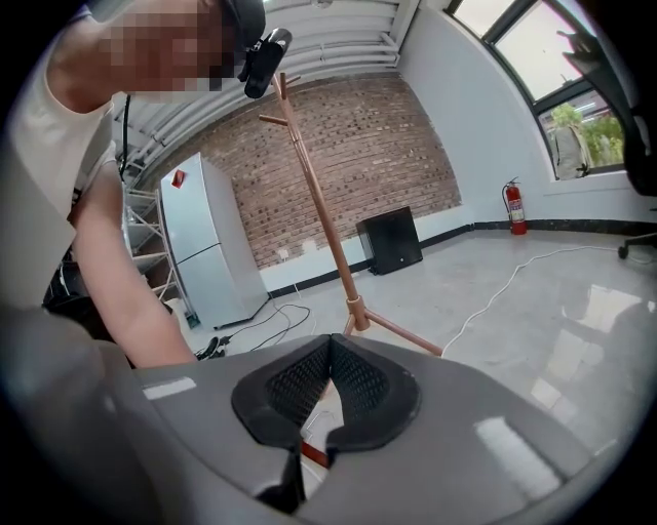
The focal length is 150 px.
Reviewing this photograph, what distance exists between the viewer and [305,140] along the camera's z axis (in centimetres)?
145.7

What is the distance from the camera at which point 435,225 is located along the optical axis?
5.131ft

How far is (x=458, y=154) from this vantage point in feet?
4.229

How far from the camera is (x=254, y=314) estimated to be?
1.199 meters

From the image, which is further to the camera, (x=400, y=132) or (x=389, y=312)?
(x=400, y=132)

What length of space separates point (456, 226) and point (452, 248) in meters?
0.586

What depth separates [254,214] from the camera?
156.6cm

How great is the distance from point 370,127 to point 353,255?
4.882 feet

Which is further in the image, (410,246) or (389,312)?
(410,246)

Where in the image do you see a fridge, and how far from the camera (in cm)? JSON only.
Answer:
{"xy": [205, 246], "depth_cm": 99.9}

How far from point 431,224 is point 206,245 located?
2.194 metres

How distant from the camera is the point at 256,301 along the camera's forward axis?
1318mm

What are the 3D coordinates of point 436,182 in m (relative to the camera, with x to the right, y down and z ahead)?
(1.258, -0.891, 1.515)

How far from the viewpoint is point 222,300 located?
1059mm

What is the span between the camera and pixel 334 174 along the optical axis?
1.517 m

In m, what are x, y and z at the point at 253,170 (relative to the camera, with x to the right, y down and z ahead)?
(-0.864, -0.969, 1.497)

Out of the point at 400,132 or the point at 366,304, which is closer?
the point at 366,304

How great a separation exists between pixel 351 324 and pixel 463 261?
987mm
